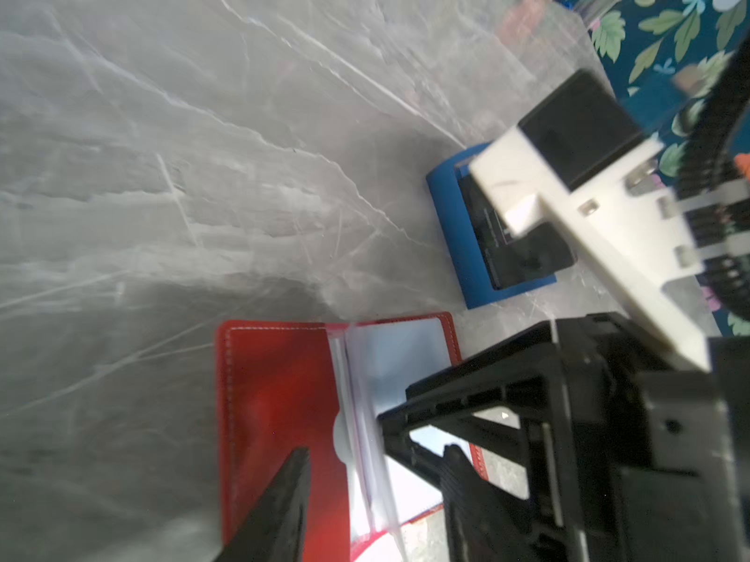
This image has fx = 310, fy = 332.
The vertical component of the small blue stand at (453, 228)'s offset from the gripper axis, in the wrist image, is 0.016 metres up.
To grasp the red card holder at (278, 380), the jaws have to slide left.
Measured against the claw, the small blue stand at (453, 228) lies right.
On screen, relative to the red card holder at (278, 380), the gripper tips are lower.
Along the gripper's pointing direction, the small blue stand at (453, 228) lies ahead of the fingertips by 0.166 metres.
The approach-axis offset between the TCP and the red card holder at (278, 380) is 0.060 metres.
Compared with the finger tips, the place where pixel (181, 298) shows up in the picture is higher.
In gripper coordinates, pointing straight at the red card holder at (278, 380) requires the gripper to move down.
